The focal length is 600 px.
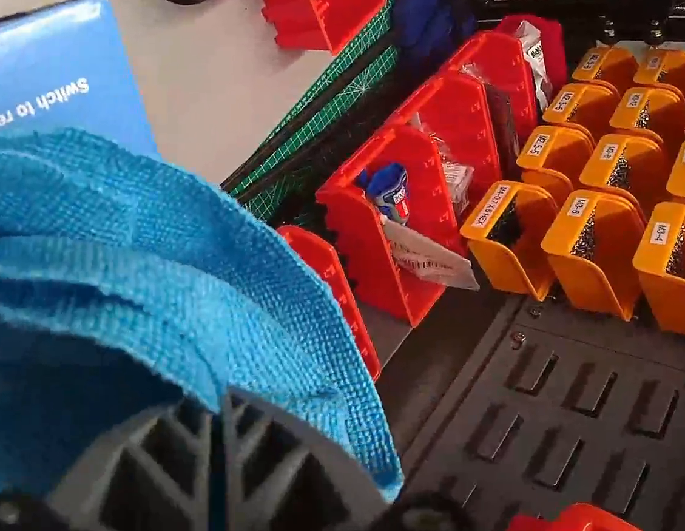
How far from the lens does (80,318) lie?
0.10 metres

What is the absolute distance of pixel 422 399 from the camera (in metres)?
0.55

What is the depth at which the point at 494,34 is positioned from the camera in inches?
25.80

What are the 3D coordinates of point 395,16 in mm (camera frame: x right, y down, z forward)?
(71, -297, 705)

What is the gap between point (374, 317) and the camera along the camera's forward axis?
592 mm

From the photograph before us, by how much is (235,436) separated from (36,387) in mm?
46

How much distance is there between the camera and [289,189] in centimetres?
62.7

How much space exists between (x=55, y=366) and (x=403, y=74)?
2.287 feet

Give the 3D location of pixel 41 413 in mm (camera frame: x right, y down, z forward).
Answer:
(-62, 32, 114)

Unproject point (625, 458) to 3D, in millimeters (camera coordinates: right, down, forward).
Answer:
(214, 144, 459)

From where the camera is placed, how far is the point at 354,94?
2.231 ft

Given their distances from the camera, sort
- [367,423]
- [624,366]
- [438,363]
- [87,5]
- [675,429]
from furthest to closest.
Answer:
[438,363]
[624,366]
[675,429]
[87,5]
[367,423]

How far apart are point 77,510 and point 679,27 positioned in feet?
2.51

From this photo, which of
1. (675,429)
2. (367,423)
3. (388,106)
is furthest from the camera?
(388,106)

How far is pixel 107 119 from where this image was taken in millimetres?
197

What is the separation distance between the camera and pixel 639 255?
500 millimetres

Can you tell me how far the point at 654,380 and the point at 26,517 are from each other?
527mm

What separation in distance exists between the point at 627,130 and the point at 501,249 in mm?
211

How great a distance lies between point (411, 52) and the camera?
2.377 feet

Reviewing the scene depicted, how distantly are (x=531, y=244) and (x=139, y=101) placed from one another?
1.605ft

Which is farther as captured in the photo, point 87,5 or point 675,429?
point 675,429

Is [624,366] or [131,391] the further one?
[624,366]

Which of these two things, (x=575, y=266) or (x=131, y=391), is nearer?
(x=131, y=391)
